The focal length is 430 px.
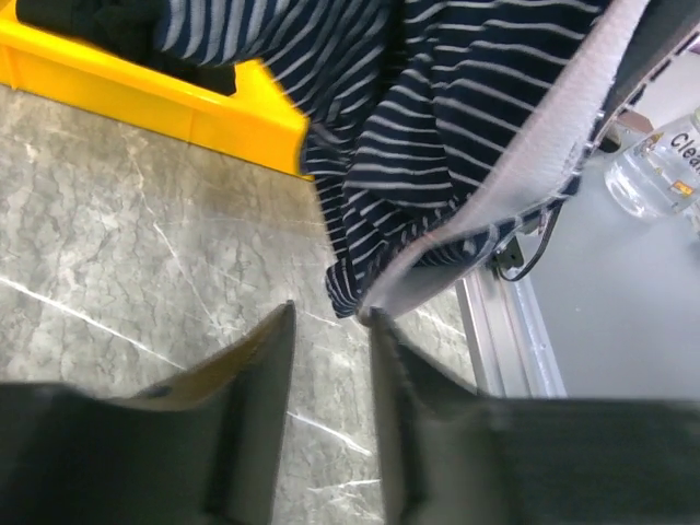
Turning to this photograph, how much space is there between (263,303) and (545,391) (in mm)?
261

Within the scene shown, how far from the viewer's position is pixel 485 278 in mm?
426

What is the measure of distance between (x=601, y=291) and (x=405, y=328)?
11.09 inches

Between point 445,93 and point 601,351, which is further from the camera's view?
point 601,351

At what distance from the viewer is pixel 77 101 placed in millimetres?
332

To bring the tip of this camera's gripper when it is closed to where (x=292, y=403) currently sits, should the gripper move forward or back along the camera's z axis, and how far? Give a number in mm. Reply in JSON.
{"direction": "forward", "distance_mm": 138}

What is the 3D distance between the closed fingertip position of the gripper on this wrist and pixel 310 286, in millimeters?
193

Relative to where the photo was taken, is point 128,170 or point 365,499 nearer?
point 365,499

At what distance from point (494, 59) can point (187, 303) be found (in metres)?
0.258

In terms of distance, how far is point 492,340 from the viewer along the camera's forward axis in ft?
1.273

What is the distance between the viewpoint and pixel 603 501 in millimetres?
29

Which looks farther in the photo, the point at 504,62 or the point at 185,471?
the point at 504,62

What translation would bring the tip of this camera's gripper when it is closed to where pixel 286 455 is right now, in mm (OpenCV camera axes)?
(-34, 102, 120)

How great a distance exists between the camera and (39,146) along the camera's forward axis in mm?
310

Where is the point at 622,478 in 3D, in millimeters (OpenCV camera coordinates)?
(19, 15, 30)

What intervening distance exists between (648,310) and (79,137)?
0.619m

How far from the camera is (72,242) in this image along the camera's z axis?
284 millimetres

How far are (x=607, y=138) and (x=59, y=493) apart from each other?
82.6cm

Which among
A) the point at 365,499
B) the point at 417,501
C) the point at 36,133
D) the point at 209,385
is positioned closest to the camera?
the point at 417,501

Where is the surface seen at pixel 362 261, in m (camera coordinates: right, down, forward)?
(0.004, -0.001, 0.131)

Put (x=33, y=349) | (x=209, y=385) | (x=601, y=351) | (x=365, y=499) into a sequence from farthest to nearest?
1. (x=601, y=351)
2. (x=365, y=499)
3. (x=33, y=349)
4. (x=209, y=385)

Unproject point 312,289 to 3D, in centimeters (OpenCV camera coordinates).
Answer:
(-2.9, 1.9, 34.0)

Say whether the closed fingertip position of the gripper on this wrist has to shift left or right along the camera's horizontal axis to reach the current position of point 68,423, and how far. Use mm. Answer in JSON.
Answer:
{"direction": "left", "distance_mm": 16}

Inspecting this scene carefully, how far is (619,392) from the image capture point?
0.415 metres

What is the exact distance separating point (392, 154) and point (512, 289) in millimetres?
361

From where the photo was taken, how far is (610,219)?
59.1cm

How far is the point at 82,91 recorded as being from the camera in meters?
0.322
